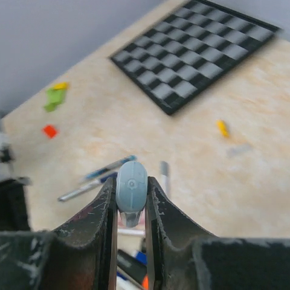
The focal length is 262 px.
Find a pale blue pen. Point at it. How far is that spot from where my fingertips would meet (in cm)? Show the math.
Where the fingertips would meet: pixel (133, 182), depth ≈ 14.9 cm
Pale blue pen: pixel (131, 178), depth ≈ 11.5 cm
Forward = object depth - fingertip depth = 11.5 - 14.9 = -3.4 cm
Right of the fingertips ≈ 0.0 cm
Down from the fingertips ≈ -0.7 cm
Distance = sqrt(forward^2 + right^2 + down^2) = sqrt((-3.4)^2 + 0.0^2 + (-0.7)^2) = 3.5 cm
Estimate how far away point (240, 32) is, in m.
0.607
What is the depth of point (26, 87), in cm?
87.5
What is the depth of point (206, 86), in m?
0.560
